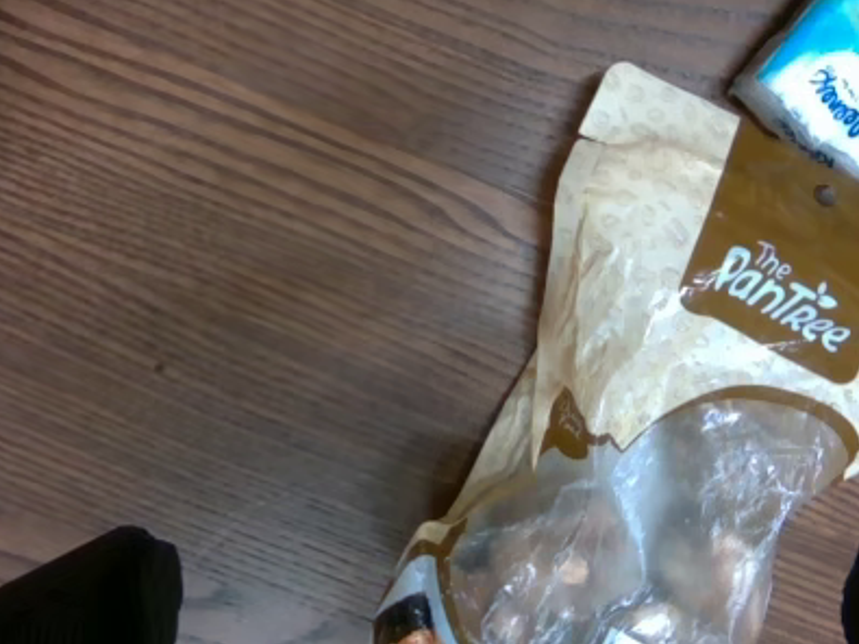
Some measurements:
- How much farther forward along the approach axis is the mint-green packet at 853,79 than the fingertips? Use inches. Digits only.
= 5.9
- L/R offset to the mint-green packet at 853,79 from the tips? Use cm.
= 10.4 right
